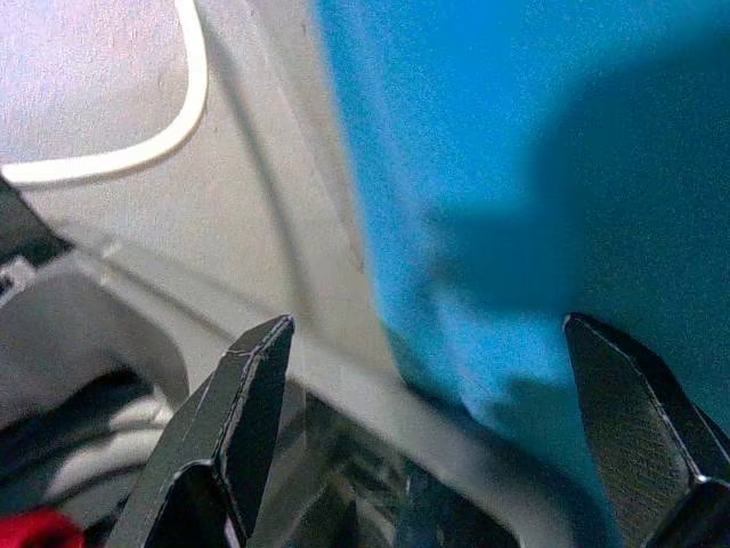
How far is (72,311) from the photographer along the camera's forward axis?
0.313m

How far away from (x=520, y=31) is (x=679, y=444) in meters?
0.072

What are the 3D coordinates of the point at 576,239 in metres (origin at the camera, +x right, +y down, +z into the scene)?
(0.044, -0.007, 0.098)

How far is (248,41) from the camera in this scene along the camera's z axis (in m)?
0.587

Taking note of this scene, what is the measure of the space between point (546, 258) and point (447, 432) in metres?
0.074

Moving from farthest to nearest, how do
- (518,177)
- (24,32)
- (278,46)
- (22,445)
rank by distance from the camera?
(278,46), (24,32), (22,445), (518,177)

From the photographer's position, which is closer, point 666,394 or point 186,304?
point 666,394

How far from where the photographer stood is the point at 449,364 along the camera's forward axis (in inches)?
5.88

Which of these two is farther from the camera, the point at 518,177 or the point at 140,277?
the point at 140,277

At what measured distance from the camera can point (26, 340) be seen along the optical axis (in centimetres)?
30.9

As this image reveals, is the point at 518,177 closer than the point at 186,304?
Yes

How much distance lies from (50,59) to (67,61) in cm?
1.4

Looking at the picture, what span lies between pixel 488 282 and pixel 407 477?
7.2 cm

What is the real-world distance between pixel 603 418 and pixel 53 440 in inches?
16.05

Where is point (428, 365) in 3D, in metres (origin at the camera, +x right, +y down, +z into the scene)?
(0.021, 0.032, 0.159)

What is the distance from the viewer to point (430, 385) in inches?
6.46

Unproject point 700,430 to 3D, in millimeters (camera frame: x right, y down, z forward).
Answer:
(50, 24, 70)

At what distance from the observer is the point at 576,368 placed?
101mm

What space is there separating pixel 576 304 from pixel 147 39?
1.843 ft

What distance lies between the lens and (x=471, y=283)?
0.121 meters

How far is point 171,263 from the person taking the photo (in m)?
0.269

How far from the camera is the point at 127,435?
375 millimetres

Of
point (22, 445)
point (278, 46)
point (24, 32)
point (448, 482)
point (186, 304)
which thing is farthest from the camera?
point (278, 46)
